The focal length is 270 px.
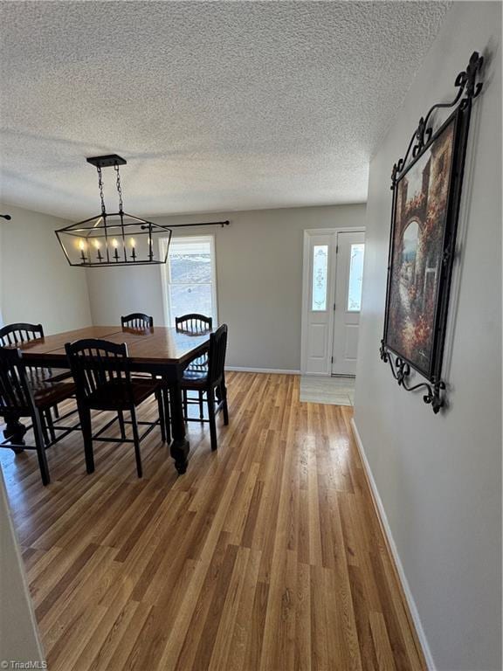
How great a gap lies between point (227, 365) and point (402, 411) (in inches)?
129

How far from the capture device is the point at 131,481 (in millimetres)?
1968

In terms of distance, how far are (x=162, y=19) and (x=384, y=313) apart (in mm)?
1761

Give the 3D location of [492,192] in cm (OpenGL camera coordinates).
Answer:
(67, 40, -74)

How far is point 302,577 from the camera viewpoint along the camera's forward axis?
132cm

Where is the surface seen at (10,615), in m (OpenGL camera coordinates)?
(-0.53, -0.61, -0.58)

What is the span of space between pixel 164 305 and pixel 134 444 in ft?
9.54

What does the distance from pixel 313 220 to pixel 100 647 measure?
4245 millimetres

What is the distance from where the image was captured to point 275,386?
3775 mm

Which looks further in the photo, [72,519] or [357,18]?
[72,519]

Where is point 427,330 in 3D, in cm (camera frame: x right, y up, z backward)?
(72, 2, -109)

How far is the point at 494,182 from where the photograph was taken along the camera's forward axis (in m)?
0.73

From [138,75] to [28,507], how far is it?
2600mm

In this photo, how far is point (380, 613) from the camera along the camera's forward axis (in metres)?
1.17

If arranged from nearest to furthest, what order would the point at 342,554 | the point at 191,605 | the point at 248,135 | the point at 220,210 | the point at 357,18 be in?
the point at 357,18 < the point at 191,605 < the point at 342,554 < the point at 248,135 < the point at 220,210

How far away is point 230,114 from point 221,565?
2552 mm

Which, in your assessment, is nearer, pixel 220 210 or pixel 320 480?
pixel 320 480

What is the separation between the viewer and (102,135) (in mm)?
1812

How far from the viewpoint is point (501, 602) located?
648 mm

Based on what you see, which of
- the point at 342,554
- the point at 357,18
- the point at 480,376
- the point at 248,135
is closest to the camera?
the point at 480,376

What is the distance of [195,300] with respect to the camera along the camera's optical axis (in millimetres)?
4387

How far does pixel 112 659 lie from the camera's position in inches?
40.7

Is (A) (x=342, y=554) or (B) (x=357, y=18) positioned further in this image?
(A) (x=342, y=554)
